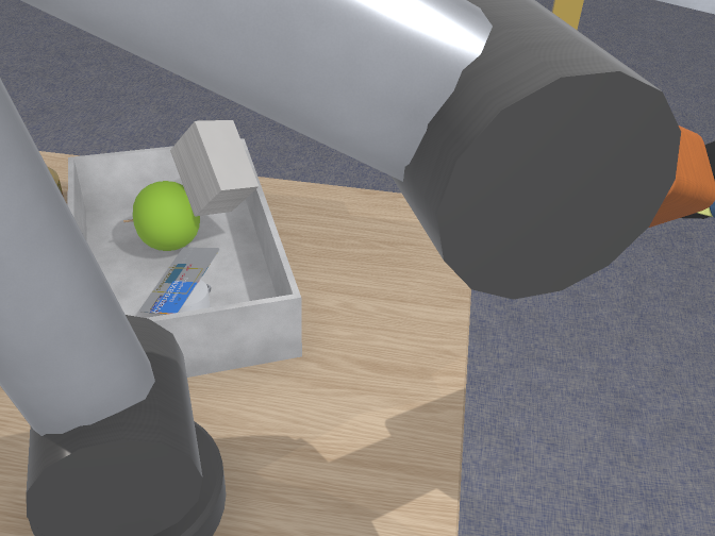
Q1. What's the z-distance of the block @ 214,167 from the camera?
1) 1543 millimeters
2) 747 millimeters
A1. 2)

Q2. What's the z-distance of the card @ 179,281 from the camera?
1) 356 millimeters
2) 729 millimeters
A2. 2)

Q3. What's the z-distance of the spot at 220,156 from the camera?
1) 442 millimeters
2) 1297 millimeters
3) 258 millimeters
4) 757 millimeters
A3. 4)

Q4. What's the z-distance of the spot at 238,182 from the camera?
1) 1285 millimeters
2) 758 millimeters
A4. 2)

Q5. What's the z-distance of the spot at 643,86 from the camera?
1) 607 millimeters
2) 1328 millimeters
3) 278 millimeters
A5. 3)

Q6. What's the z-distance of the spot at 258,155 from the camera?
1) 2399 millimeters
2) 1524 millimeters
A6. 1)

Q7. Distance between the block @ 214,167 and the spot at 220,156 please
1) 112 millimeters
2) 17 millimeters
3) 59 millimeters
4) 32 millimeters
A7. 2)

